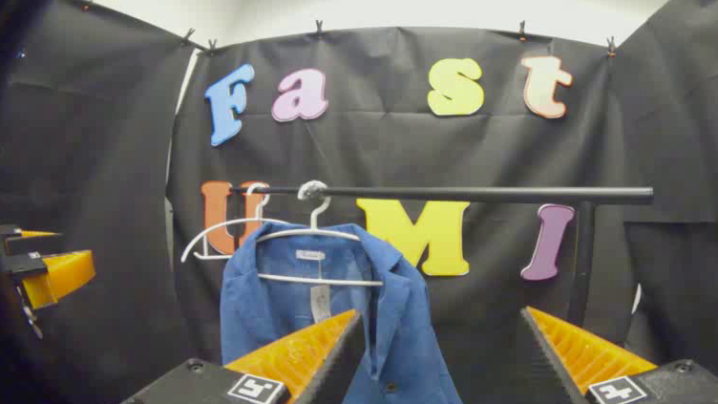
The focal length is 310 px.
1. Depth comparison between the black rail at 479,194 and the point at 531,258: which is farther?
point at 531,258
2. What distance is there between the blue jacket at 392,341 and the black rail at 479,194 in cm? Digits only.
32.3
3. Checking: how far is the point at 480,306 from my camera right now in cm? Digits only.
90.7
